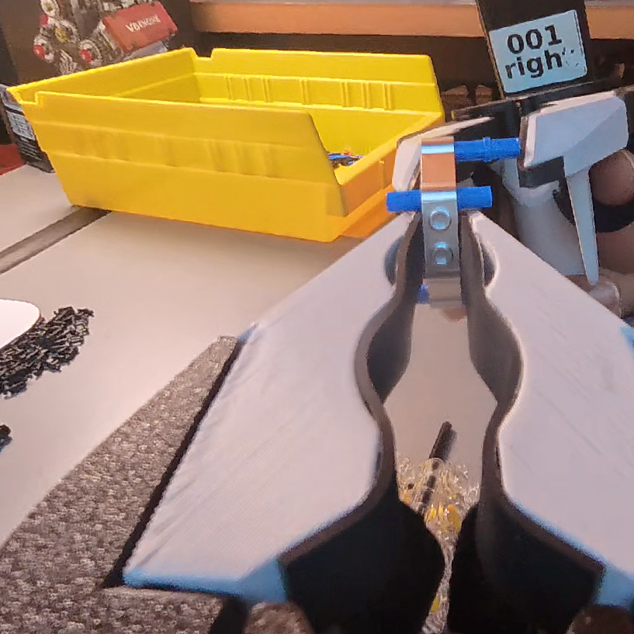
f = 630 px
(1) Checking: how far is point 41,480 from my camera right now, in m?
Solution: 0.309 m.
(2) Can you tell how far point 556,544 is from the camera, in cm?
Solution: 6.5 cm.
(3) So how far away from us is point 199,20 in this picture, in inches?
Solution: 29.5 in.
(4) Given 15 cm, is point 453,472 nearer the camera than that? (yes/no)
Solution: No.
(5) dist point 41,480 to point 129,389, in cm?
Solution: 6.3 cm.
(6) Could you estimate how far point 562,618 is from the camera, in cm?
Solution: 6.9 cm.
